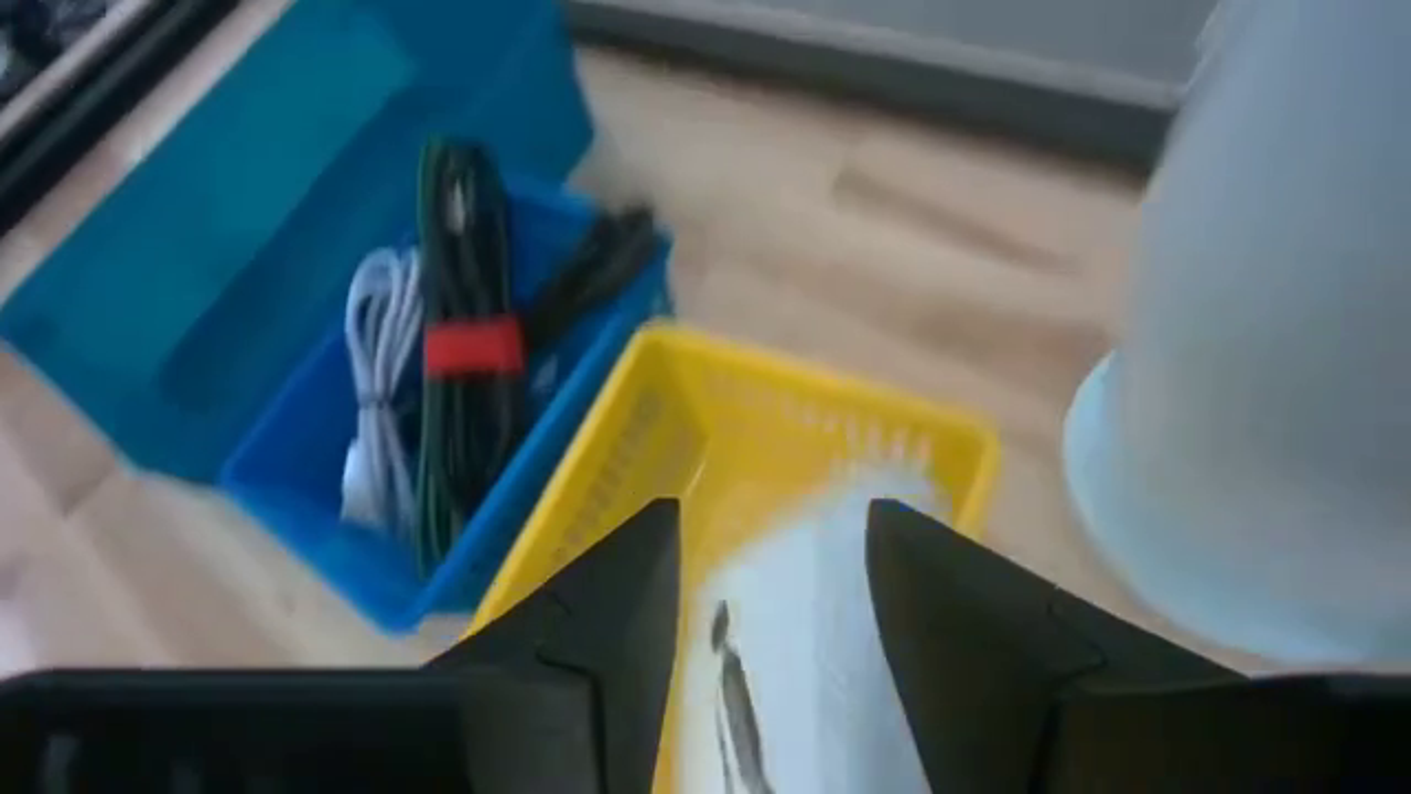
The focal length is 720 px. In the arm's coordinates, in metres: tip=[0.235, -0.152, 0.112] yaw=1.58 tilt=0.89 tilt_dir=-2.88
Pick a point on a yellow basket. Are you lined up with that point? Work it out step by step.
Yellow basket: pixel (722, 426)
Spot straight below the gripper: (826, 597)
Gap right in the picture ≈ -0.041 m
Gap up in the picture ≈ 0.078 m
Picture right, in the arm's axes = (cos(yaw), sin(yaw)) = (cos(1.58), sin(1.58)) = (-0.009, 1.000)
Picture up, in the arm's axes = (-sin(yaw), cos(yaw)) = (-1.000, -0.009)
Move = gap right · picture right + gap up · picture up = -0.041 · (-0.009, 1.000) + 0.078 · (-1.000, -0.009) = (-0.078, -0.042) m
Goal = tip + move = (0.235, -0.152) + (-0.078, -0.042) = (0.157, -0.194) m
Length of the move = √((-0.078)² + (-0.042)²) = 0.089 m
Lined up (within 0.02 m)? 0.089 ≥ 0.02, so no
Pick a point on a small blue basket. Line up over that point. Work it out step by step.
Small blue basket: pixel (281, 475)
Spot straight below the gripper: (826, 597)
Gap right in the picture ≈ -0.207 m
Gap up in the picture ≈ 0.067 m
Picture right, in the arm's axes = (cos(yaw), sin(yaw)) = (cos(1.58), sin(1.58)) = (-0.009, 1.000)
Picture up, in the arm's axes = (-sin(yaw), cos(yaw)) = (-1.000, -0.009)
Move = gap right · picture right + gap up · picture up = -0.207 · (-0.009, 1.000) + 0.067 · (-1.000, -0.009) = (-0.065, -0.208) m
Goal = tip + move = (0.235, -0.152) + (-0.065, -0.208) = (0.170, -0.360) m
Length of the move = √((-0.065)² + (-0.208)²) = 0.218 m
Already lined up (within 0.02 m)? 0.218 ≥ 0.02, so no
